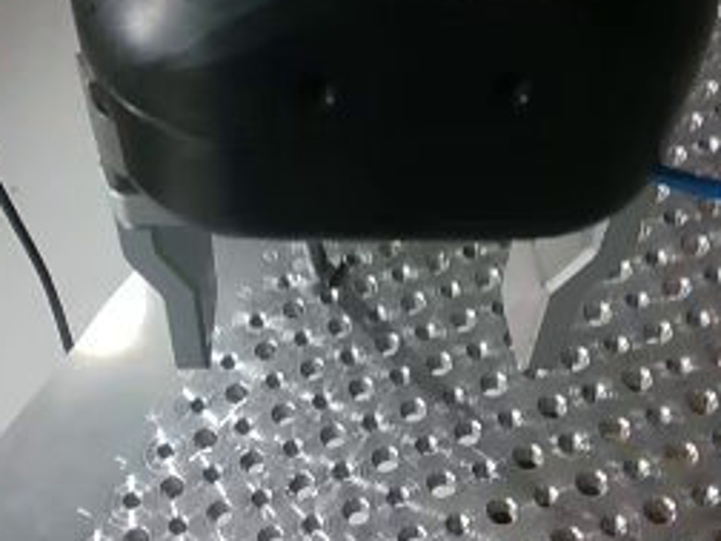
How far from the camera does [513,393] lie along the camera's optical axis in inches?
11.35

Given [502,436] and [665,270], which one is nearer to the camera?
[502,436]

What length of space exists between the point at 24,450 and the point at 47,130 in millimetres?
1352

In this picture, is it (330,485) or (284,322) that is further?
(284,322)

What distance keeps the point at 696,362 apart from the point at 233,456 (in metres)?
0.154

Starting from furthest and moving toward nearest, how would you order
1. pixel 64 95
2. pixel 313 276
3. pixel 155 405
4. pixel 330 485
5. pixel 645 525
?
pixel 64 95
pixel 313 276
pixel 155 405
pixel 330 485
pixel 645 525

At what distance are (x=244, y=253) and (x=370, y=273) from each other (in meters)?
0.053

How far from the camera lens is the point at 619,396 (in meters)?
0.283

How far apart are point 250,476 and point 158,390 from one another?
51mm

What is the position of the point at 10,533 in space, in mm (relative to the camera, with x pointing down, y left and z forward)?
(88, 118, 283)

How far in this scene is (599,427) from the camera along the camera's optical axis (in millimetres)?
276

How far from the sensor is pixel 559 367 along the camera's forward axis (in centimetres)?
29.2

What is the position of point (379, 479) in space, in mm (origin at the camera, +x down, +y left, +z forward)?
(67, -6, 277)

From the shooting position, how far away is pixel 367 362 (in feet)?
0.999

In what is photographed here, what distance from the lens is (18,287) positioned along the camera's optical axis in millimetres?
1304

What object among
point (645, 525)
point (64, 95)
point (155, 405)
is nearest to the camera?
point (645, 525)

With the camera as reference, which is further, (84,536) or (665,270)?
(665,270)

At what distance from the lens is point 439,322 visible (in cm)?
31.1

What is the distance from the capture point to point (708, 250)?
31.4 cm

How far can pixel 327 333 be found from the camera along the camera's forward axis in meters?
0.315

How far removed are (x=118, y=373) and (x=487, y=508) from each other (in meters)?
0.143

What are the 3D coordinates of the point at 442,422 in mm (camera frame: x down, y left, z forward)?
(50, -27, 286)

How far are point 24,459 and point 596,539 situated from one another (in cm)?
19.3
